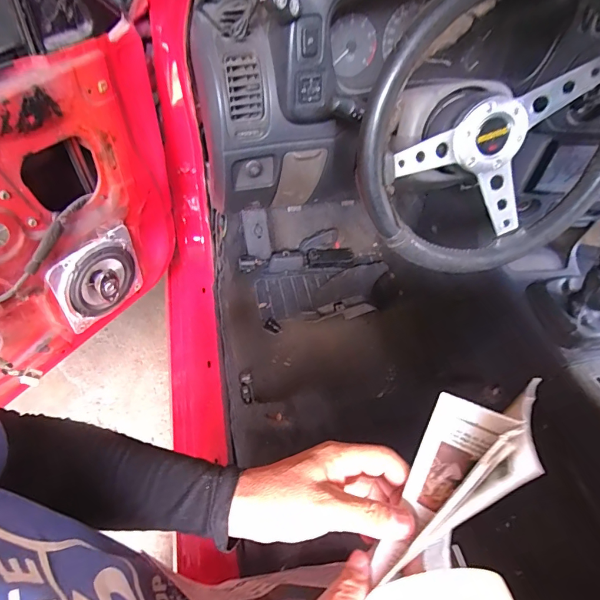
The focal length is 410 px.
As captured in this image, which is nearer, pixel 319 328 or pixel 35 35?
pixel 35 35

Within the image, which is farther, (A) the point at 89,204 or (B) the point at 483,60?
(B) the point at 483,60

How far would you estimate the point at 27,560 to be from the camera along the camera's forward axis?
0.188 metres

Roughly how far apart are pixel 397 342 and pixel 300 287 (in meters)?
0.313

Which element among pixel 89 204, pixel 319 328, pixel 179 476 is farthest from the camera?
pixel 319 328

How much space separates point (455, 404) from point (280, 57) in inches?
21.85

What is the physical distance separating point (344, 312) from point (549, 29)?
651 mm

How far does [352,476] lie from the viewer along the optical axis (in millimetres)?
314

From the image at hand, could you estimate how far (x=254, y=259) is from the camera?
1.206 m

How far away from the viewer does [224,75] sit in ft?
1.987

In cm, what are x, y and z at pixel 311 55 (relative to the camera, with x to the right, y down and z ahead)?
(0.9, -33.8, 59.7)

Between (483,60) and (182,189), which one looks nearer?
(483,60)

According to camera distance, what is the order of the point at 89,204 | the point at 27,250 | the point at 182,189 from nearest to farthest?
1. the point at 27,250
2. the point at 89,204
3. the point at 182,189

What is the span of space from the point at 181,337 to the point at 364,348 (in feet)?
1.521

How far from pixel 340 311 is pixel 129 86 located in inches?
27.53

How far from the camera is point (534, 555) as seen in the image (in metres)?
0.773

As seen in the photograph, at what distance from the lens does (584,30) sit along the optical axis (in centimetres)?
66.6

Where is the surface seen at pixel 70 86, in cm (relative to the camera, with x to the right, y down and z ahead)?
(-33.6, -30.9, 56.7)

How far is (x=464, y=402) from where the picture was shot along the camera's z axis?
0.288 m

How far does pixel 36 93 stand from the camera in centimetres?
52.7

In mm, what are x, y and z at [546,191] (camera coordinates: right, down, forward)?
(455, -201, 860)

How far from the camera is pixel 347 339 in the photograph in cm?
107.4

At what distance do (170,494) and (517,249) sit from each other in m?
0.551
